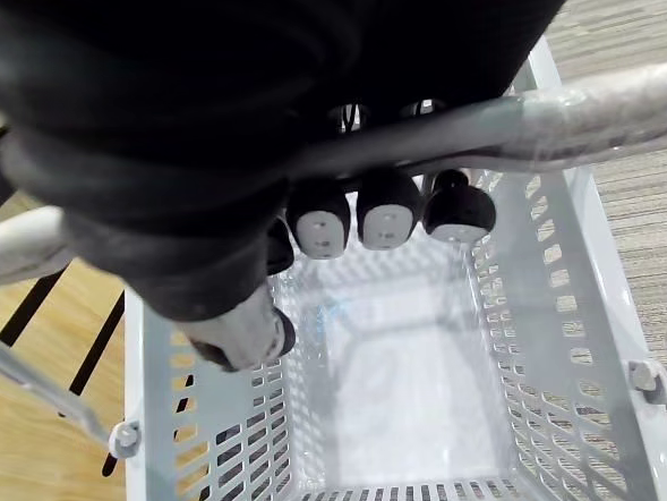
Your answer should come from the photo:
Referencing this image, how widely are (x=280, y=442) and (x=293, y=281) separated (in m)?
0.16

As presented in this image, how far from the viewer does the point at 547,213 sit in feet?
0.54

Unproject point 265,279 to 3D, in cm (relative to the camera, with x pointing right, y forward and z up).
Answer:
(-1.5, 7.4, -0.6)

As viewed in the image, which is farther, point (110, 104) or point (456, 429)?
point (456, 429)

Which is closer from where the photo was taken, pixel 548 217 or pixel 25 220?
pixel 25 220

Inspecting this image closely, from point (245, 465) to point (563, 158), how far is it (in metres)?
0.27

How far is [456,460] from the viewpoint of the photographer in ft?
0.97

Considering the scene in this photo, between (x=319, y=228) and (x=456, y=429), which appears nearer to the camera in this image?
(x=319, y=228)

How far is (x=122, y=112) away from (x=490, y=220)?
9.1 centimetres

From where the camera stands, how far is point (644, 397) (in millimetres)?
125

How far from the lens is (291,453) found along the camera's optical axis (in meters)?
0.31

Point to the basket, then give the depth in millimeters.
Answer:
(553,353), 185 millimeters

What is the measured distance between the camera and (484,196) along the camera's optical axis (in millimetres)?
100

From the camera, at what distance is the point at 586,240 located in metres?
0.14

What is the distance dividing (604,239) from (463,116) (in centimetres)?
11.2

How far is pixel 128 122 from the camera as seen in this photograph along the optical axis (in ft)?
0.13

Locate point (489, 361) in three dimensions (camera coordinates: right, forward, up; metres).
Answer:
(0.143, 0.317, -0.102)

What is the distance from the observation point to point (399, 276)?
0.36 metres
